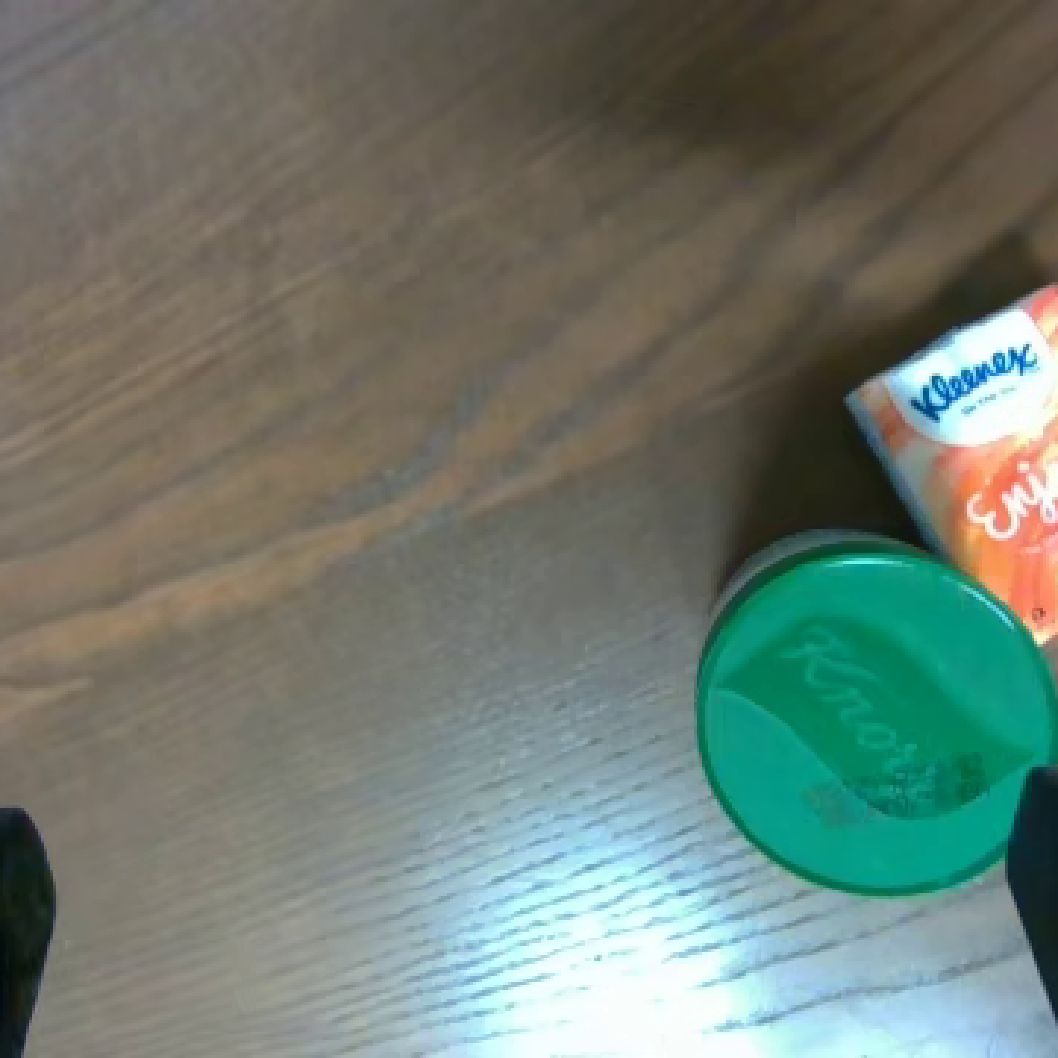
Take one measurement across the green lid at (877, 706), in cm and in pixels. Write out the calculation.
Real size ≈ 6.1 cm
Endpoints: (783, 861), (957, 575)
Apparent size = √((957 − 783)² + (861 − 575)²) = 335 px
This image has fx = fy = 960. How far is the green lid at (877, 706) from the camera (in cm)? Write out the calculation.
Depth = focal length × real size / apparent size = 960 × 6.1 / 335 = 17.5 cm
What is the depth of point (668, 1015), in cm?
27.1
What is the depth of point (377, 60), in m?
0.28
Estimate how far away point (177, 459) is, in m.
0.30
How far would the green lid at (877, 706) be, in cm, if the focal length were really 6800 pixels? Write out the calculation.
Depth = focal length × real size / apparent size = 6800 × 6.1 / 335 = 123.8 cm
